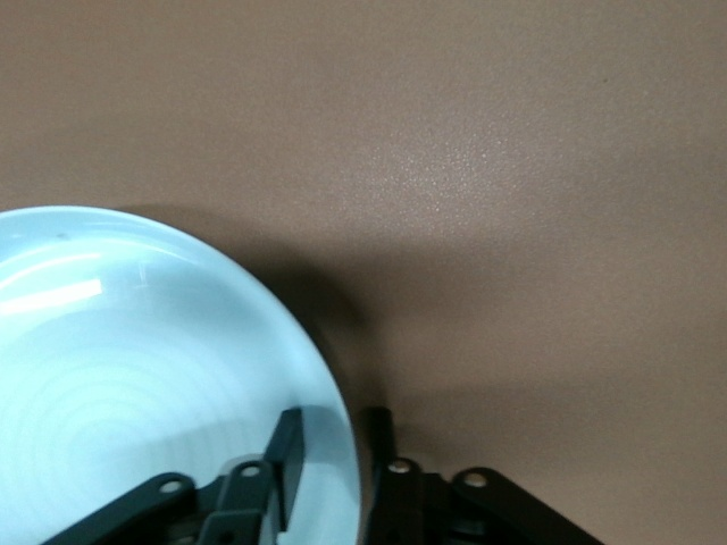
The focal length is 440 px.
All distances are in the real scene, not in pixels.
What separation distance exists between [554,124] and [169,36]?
13.0 centimetres

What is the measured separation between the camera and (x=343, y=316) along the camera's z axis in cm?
15.2

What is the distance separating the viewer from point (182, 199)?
0.149m

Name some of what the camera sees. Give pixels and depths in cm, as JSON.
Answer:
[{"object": "plate", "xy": [136, 363], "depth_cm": 14.5}]

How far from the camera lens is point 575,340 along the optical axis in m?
0.149

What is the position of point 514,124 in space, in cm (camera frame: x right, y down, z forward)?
(4.8, -4.9, 14.3)

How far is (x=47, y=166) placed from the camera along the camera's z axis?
150 millimetres

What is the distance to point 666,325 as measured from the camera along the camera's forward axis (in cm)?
14.7

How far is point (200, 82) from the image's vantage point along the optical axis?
14.6 cm

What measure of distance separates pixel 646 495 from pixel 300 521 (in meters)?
0.121

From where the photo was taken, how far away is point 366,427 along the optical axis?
15.1cm

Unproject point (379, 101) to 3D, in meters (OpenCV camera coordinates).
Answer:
(0.004, -0.057, 0.144)

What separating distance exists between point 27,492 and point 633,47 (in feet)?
0.825

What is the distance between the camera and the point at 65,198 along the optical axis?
15.1cm

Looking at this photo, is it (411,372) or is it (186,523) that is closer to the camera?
(186,523)

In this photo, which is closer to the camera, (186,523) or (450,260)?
(186,523)

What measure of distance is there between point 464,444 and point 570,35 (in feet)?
0.463
